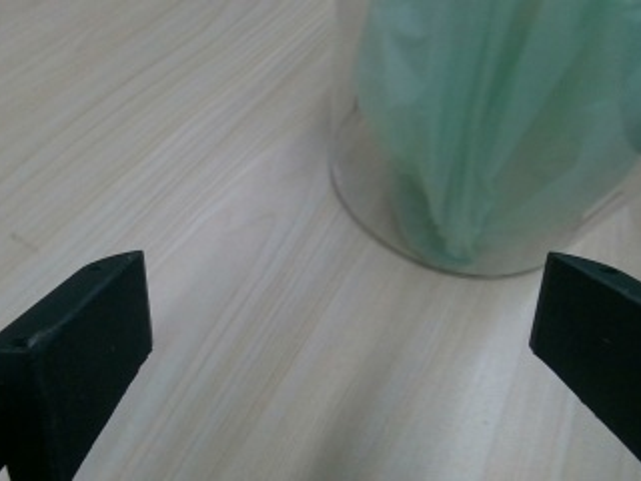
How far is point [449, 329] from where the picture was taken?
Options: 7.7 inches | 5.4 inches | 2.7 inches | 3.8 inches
7.7 inches

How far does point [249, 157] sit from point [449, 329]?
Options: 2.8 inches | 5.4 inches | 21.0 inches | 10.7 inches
5.4 inches

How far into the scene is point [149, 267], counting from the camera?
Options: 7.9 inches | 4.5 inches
7.9 inches

